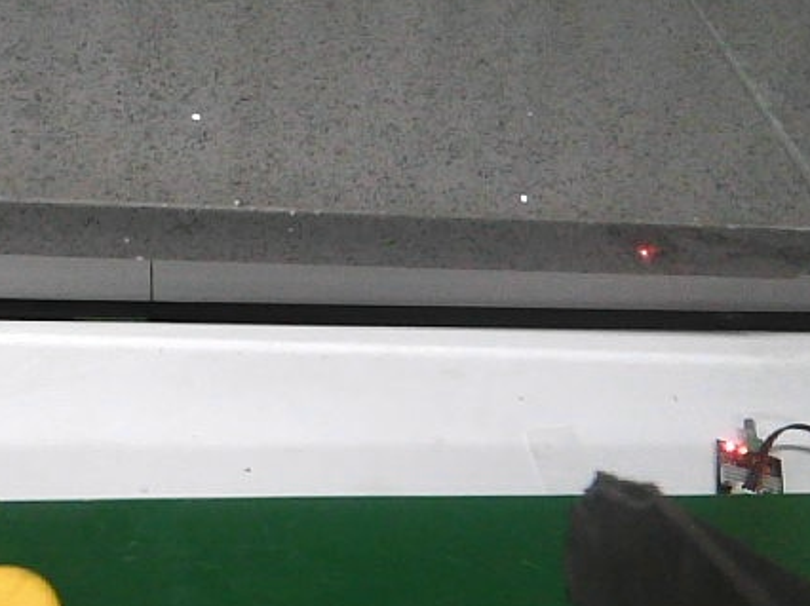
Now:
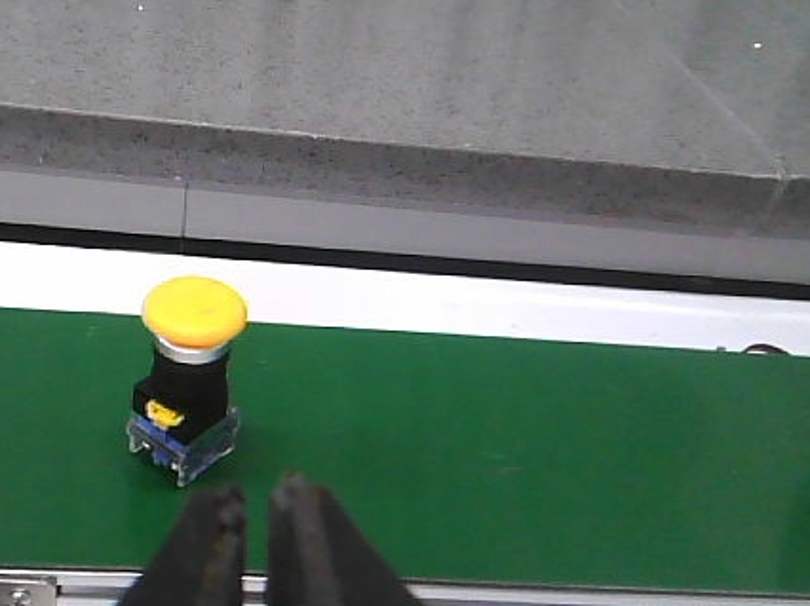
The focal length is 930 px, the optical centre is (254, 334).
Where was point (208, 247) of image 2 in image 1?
[181, 312]
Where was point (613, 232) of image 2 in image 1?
[636, 283]
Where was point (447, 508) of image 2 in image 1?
out of view
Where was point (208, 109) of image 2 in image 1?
[168, 179]
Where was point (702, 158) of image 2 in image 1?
[742, 207]
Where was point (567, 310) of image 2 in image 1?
[582, 375]
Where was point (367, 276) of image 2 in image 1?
[359, 342]
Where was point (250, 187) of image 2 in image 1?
[221, 260]
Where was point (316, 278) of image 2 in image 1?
[301, 349]
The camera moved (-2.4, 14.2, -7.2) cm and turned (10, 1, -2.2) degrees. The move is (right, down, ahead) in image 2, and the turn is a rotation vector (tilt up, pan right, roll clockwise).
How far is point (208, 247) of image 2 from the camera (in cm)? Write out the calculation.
In image 1: (181, 312)
Lens distortion: small
Corrected for the turn = (181, 312) rotated by (-10, -1, 2.2) degrees = (161, 472)
Shift in y = 472 - 247 = 225 px
Pixels from centre = 472 - 334 = 138 px
Depth = (focal length × move down - pixels from centre × move ahead) / shift = (930 × 14.2 - 138 × (-7.2)) / 225 = (13206 - (-993.6)) / 225 = 14199.6 / 225 = 63.1 cm
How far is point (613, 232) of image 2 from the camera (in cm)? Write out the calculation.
In image 1: (636, 283)
Lens distortion: small
Corrected for the turn = (636, 283) rotated by (-10, -1, 2.2) degrees = (618, 460)
Shift in y = 460 - 232 = 228 px
Pixels from centre = 460 - 334 = 126 px
Depth = (focal length × move down - pixels from centre × move ahead) / shift = (930 × 14.2 - 126 × (-7.2)) / 228 = (13206 - (-907.2)) / 228 = 14113.2 / 228 = 61.9 cm
